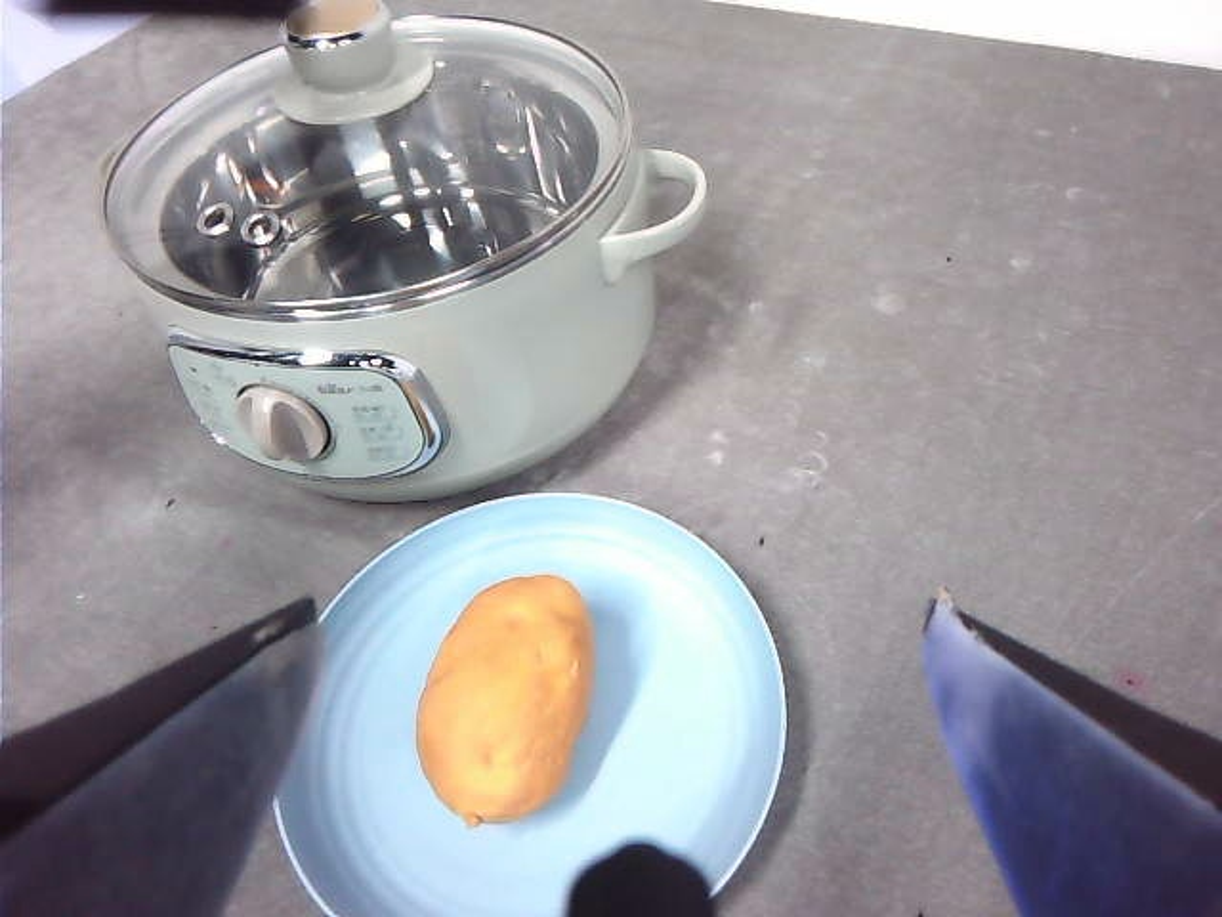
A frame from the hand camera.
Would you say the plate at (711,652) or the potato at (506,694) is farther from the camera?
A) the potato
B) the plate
B
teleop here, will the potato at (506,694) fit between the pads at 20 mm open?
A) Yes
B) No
B
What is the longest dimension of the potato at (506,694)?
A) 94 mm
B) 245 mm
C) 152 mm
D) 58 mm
A
